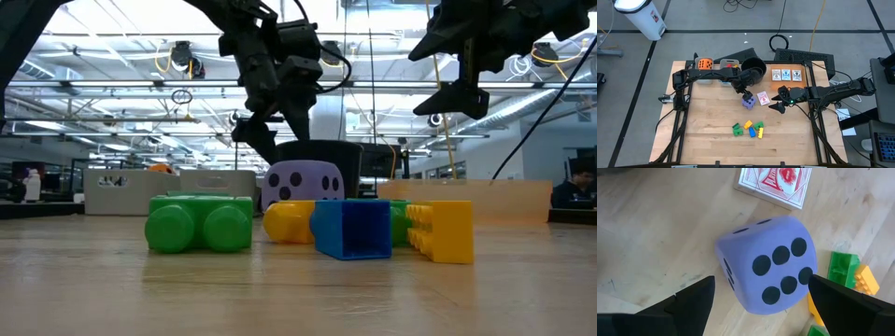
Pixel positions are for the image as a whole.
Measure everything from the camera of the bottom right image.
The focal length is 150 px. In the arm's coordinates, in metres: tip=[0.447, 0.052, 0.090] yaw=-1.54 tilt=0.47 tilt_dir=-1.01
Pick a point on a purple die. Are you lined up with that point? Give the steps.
Purple die: at (767, 277)
Where the gripper would land: (754, 276)
Offset right in the picture ≈ 0.011 m
Offset up in the picture ≈ -0.003 m
Picture right, in the arm's axes = (cos(yaw), sin(yaw)) = (cos(-1.54), sin(-1.54)) = (0.031, -1.000)
Picture up, in the arm's axes = (-sin(yaw), cos(yaw)) = (1.000, 0.031)
Move = offset right × picture right + offset up × picture up = 0.011 × (0.031, -1.000) + (-0.003) × (1.000, 0.031) = (-0.003, -0.011) m
Goal = tip + move = (0.447, 0.052) + (-0.003, -0.011) = (0.444, 0.041) m
Length of the move = √((-0.003)² + (-0.011)²) = 0.011 m
Lined up (within 0.02 m)? 0.011 < 0.02, so yes
